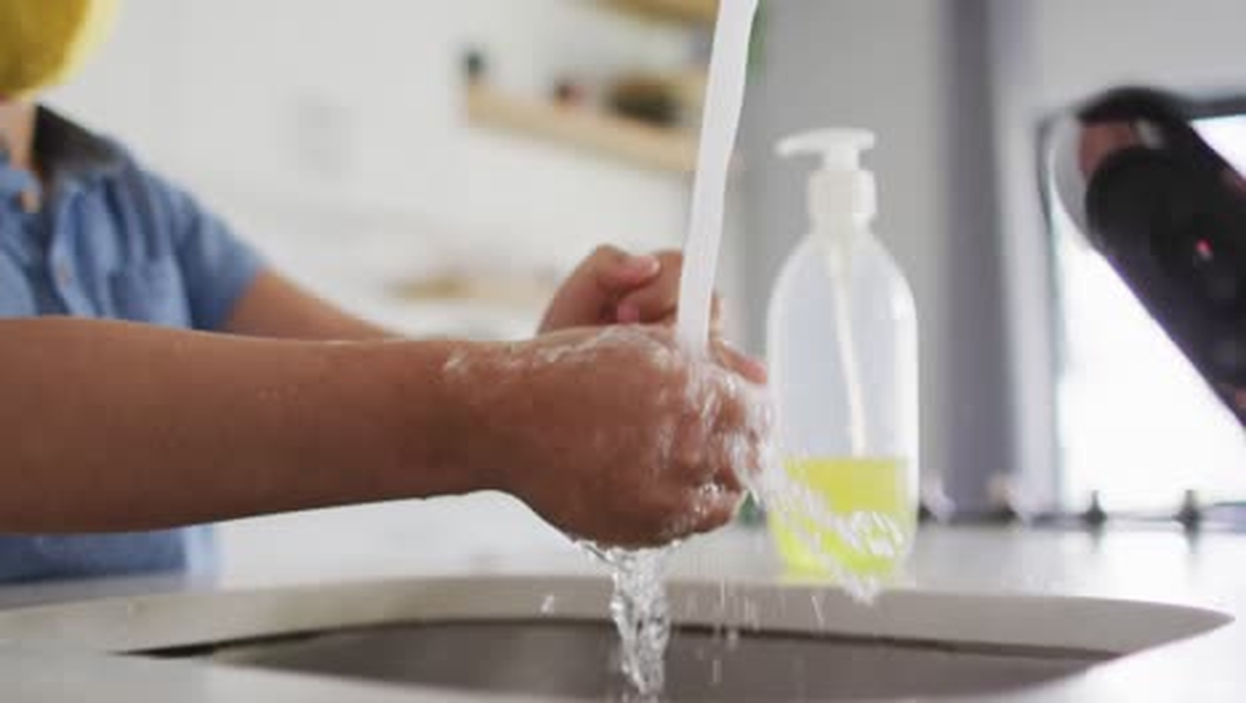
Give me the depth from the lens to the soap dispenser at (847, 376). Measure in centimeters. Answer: Approximately 100.4 centimeters.
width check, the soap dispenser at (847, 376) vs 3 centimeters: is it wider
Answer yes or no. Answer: Yes.
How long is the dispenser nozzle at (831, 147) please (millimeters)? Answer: Approximately 42 millimeters.
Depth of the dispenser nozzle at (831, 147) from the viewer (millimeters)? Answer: Approximately 983 millimeters.
